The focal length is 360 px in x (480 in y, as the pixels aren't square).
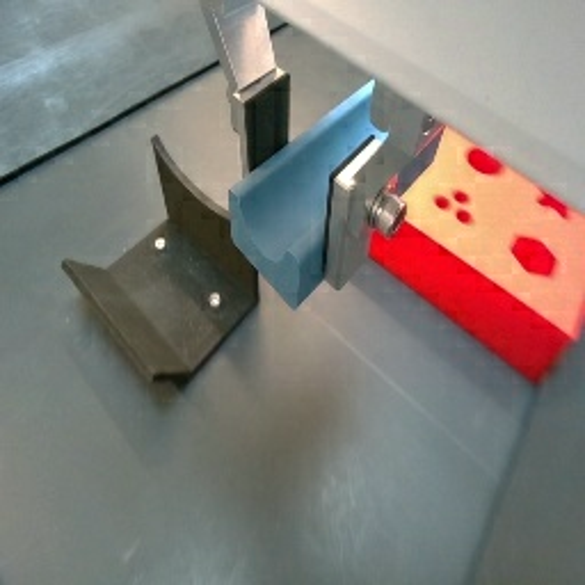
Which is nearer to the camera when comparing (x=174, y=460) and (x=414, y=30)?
(x=414, y=30)

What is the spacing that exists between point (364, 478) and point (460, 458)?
71mm

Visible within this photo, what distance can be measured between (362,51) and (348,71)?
505mm

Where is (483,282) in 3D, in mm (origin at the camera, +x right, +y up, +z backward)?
(153, 6, -274)

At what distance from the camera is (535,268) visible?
296 mm

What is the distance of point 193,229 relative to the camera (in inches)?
12.81

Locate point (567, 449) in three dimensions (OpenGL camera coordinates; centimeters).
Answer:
(18.1, -7.6, -22.8)

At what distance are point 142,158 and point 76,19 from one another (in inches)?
6.18

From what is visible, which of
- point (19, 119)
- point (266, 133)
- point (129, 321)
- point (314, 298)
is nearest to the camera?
point (266, 133)

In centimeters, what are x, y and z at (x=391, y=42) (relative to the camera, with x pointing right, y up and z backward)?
(2.1, 3.7, -6.9)

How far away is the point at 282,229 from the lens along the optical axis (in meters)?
0.145

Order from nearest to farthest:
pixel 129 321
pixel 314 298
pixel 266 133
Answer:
1. pixel 266 133
2. pixel 129 321
3. pixel 314 298

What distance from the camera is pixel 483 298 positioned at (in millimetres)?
280

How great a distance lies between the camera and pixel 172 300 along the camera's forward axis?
0.304 m

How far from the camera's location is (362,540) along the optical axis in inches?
8.82

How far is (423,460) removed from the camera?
25.0cm

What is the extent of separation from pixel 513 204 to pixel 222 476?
0.295 m

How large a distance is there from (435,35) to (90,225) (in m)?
0.369

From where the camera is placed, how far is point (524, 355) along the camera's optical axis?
10.88 inches

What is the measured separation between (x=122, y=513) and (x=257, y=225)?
179 mm

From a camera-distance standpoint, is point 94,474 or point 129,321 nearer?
point 94,474

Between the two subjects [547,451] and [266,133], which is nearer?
[266,133]

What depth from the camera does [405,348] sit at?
0.295 meters
